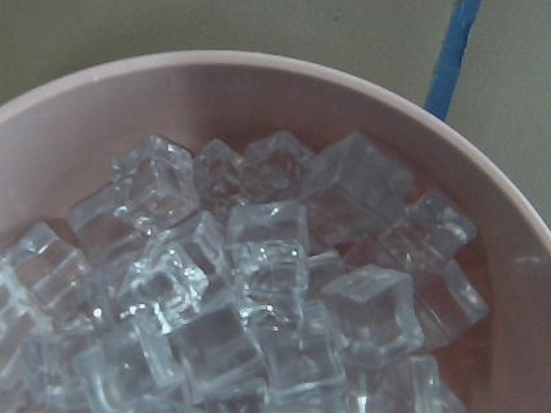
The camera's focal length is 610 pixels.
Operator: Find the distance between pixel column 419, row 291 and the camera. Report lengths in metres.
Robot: 0.192 metres
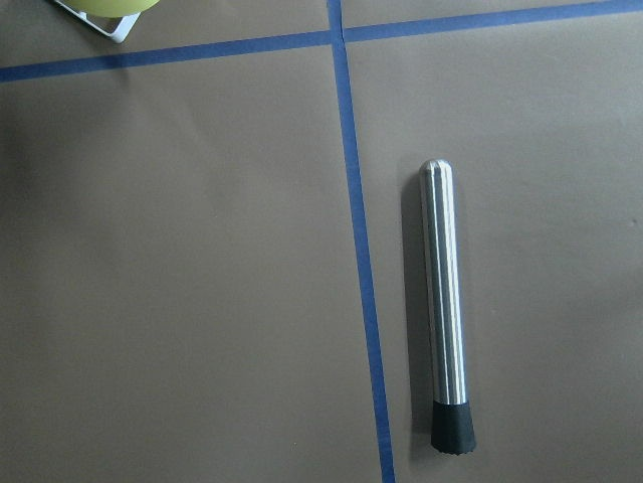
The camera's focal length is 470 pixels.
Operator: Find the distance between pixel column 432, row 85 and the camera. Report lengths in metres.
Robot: 0.340 metres
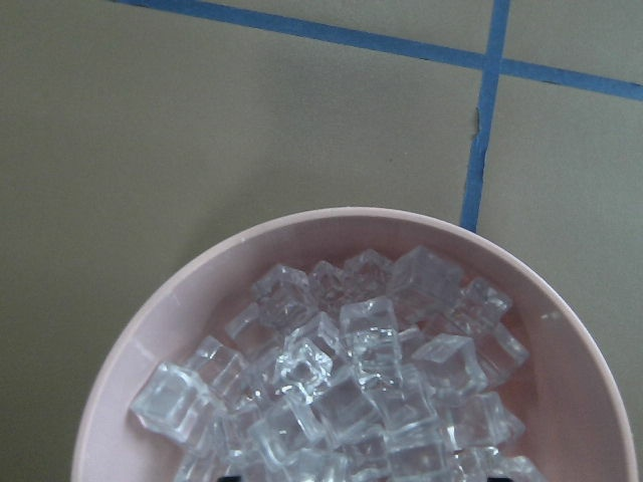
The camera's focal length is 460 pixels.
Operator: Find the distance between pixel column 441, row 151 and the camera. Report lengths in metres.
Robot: 0.273 metres
